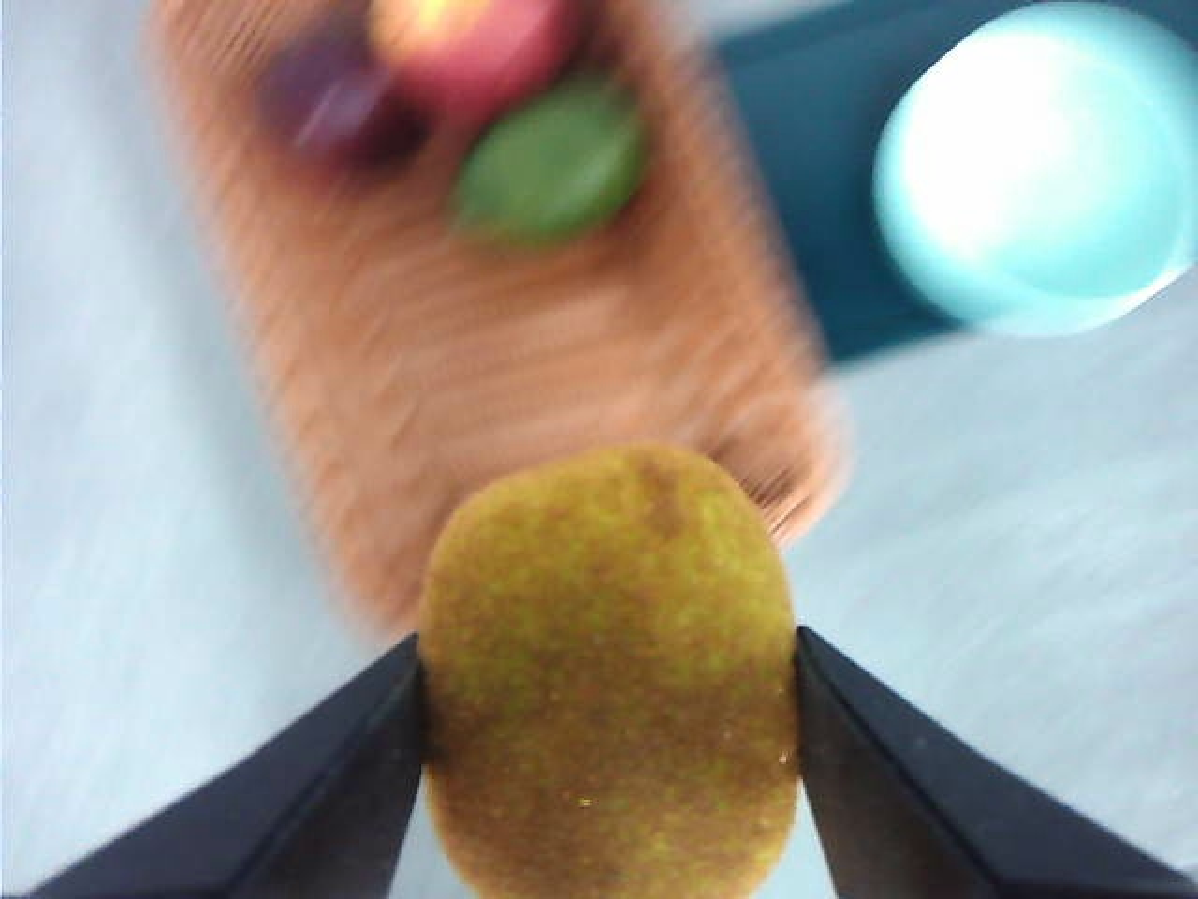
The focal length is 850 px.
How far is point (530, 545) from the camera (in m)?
0.113
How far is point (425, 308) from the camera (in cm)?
37.1
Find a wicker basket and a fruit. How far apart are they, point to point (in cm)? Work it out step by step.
Wicker basket: pixel (504, 356), depth ~ 36.9 cm
Fruit: pixel (605, 673), depth ~ 10.8 cm
Offset across the image ~ 8.3 cm
Depth offset = 36.9 - 10.8 = 26.1 cm
Distance = sqrt(offset across the image**2 + depth offset**2) = sqrt(8.3**2 + 26.1**2) = 27.4 cm
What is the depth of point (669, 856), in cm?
11.0
